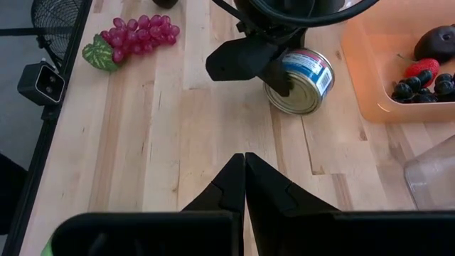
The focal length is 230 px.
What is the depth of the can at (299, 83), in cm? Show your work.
Actual size ≈ 8.6 cm
Opposite edges: (282, 110), (319, 54)
Size in pixels = sqrt((319 - 282)^2 + (110 - 54)^2) = 67 px
Distance = focal length * actual size / size in pixels = 230 * 8.6 / 67 = 29.5 cm
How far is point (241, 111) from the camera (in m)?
0.35
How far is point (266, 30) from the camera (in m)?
0.23
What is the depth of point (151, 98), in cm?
35.8
